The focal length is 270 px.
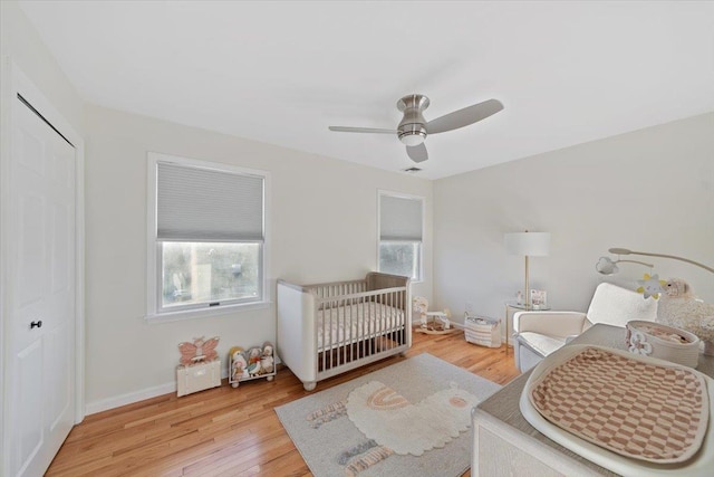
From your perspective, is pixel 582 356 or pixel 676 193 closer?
pixel 582 356

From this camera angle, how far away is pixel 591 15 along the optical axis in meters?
1.24

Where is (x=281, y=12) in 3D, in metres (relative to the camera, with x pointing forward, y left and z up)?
(1.24, 0.35, 1.04)

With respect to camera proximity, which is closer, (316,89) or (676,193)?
(316,89)

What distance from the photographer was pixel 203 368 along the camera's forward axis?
2328 millimetres

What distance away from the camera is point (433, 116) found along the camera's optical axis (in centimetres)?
214

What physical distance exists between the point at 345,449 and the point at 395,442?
1.07 feet

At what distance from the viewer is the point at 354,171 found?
11.2 ft

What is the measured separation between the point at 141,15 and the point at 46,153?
940 millimetres

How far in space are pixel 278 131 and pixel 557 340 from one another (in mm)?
3105

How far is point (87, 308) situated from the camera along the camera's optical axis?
78.9 inches

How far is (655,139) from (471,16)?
2387 millimetres

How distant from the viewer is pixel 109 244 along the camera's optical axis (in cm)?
208

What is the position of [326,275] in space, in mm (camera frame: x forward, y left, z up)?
(3182, 364, -437)

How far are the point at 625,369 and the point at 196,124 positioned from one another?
3043mm

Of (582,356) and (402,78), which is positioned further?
(402,78)

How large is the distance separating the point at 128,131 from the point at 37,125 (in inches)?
32.8

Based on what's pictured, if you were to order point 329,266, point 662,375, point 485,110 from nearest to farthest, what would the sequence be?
point 662,375, point 485,110, point 329,266

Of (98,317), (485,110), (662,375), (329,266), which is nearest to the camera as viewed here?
(662,375)

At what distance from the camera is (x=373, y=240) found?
361 cm

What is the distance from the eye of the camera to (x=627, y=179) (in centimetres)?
252

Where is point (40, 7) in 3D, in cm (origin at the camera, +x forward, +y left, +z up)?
(122, 144, 105)

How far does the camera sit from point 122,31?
1.36 metres
